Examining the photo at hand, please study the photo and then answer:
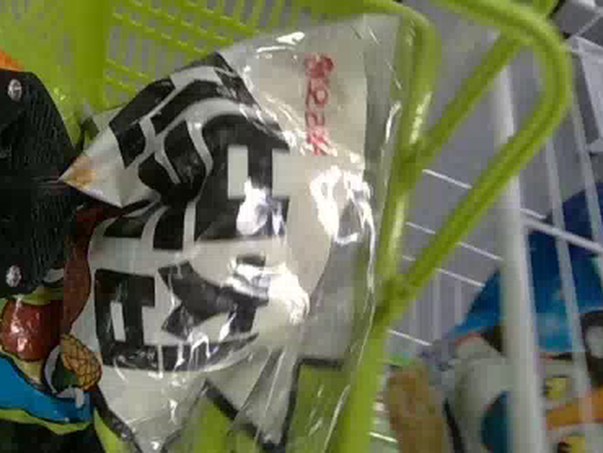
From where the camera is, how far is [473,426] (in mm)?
456

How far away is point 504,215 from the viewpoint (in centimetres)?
30.4

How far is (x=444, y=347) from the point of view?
0.51 meters

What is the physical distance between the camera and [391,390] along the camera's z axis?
1.777 ft

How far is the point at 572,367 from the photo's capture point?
0.42 meters

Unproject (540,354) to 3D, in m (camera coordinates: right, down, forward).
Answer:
(0.161, 0.086, 0.443)

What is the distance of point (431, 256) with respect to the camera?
0.757ft

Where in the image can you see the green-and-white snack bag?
(238,199)

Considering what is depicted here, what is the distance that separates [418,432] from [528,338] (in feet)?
0.85

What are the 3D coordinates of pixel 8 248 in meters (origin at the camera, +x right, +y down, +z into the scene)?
(-0.066, 0.005, 0.145)

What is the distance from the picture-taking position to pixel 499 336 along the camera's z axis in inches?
18.66

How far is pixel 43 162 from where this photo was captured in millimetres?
157
